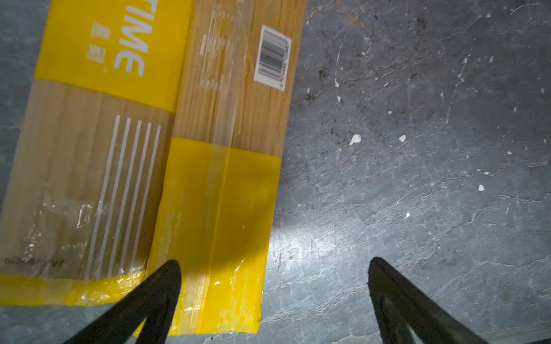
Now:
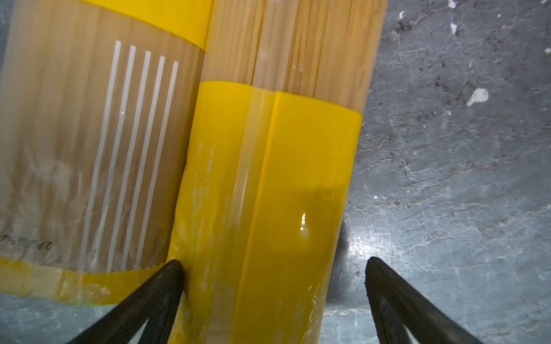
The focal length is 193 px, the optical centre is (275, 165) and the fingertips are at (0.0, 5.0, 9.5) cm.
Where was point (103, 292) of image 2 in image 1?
[104, 293]
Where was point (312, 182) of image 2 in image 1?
[251, 203]
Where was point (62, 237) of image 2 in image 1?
[73, 255]
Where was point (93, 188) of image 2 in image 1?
[98, 217]
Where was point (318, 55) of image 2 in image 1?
[251, 125]
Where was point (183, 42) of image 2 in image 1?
[163, 112]
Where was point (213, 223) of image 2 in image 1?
[186, 235]
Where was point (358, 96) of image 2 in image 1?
[277, 147]
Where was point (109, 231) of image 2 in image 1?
[110, 247]
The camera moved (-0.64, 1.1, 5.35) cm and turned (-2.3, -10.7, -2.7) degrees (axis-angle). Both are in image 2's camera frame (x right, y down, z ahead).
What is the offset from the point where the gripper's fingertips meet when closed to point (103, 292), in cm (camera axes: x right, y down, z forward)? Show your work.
Same point in image 1: (104, 293)
Lens distortion: small
Corrected for the turn = (104, 293) rotated by (2.3, 10.7, 2.7) degrees = (158, 261)
Disparity in x = 158 − 103 = 55 px
Pixels from centre = 158 − 275 = -117 px
Depth = (focal length × move right − pixels from centre × move ahead) / disparity = (193 × (-0.64) − (-117) × 5.35) / 55 = (-123.52 − (-625.95)) / 55 = 502.43 / 55 = 9.1 cm
Right of the camera ≈ -8.2 cm
Down from the camera ≈ 5.7 cm
Offset = (right, down, depth) − fingertips = (-8.2, 5.7, 9.1) − (0.0, 5.0, 9.5) = (-8.2, 0.7, -0.4) cm
If I closed now, would that point be between the fingertips? no
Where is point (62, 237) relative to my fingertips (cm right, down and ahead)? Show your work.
Same point in image 1: (73, 255)
Lens distortion: small
Corrected for the turn = (73, 255) rotated by (2.3, 10.7, 2.7) degrees = (136, 226)
Disparity in x = 136 − 62 = 74 px
Pixels from centre = 136 − 275 = -139 px
Depth = (focal length × move right − pixels from centre × move ahead) / disparity = (193 × (-0.64) − (-139) × 5.35) / 74 = (-123.52 − (-743.65)) / 74 = 620.13 / 74 = 8.4 cm
Right of the camera = (x − centre x) × depth / focal length = (62 − 275) × 8.4 / 193 = -9.3 cm
Down from the camera = (y − centre y) × depth / focal length = (237 − 165) × 8.4 / 193 = 3.1 cm
Offset = (right, down, depth) − fingertips = (-9.3, 3.1, 8.4) − (0.0, 5.0, 9.5) = (-9.3, -1.9, -1.1) cm
If I closed now, would that point be between the fingertips? no
